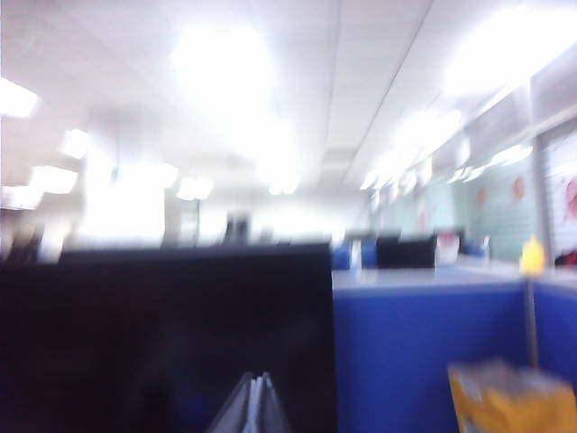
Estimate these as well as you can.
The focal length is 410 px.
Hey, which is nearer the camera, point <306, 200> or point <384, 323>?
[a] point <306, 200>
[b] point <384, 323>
b
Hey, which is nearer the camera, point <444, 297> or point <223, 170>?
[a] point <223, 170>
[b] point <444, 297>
b
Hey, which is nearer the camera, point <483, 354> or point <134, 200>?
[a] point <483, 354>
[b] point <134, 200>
a
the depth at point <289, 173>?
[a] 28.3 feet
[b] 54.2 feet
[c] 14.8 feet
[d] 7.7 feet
c
